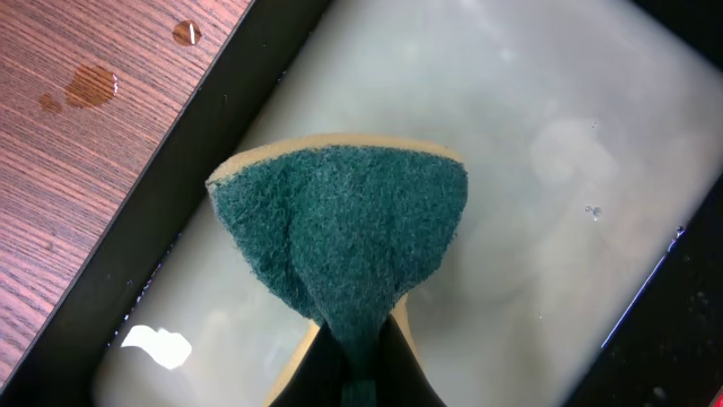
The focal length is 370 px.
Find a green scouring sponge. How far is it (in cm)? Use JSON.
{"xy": [338, 221], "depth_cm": 7.5}
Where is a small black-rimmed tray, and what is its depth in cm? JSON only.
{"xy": [588, 135], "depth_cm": 14.9}
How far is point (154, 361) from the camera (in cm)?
14.6
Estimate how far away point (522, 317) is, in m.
0.152
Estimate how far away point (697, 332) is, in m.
0.128
